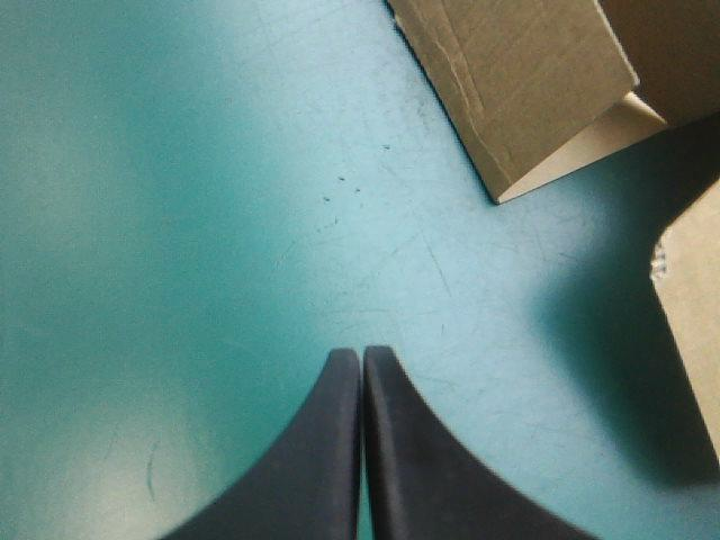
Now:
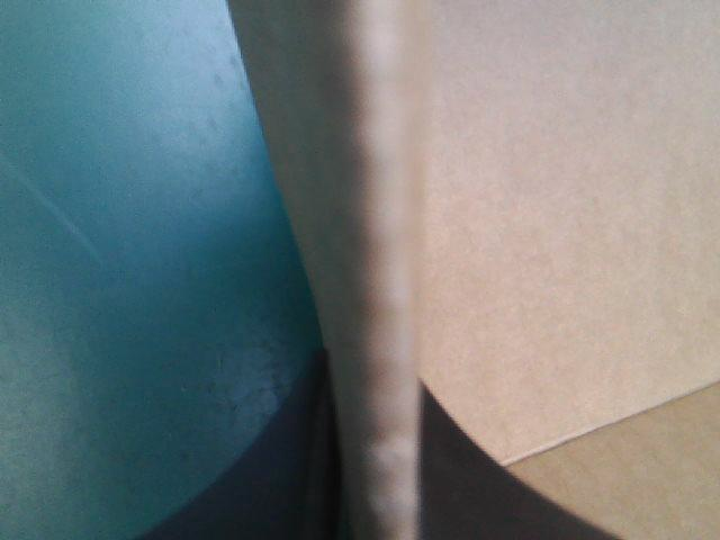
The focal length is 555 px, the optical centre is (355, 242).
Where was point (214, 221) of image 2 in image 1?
out of view
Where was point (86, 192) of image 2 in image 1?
out of view
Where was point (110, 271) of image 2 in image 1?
out of view
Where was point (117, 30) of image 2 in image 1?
out of view
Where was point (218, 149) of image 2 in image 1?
out of view
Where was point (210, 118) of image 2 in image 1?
out of view
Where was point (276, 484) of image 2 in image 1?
on the gripper
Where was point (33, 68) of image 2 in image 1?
out of view
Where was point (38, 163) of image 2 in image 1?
out of view
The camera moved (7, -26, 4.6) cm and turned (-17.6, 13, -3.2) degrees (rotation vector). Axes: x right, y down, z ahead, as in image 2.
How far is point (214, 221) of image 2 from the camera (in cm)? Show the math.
Same point in image 1: out of view, so can't triangulate
Depth ≈ 22.4 cm
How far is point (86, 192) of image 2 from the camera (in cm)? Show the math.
Same point in image 1: out of view, so can't triangulate
Depth ≈ 21.4 cm
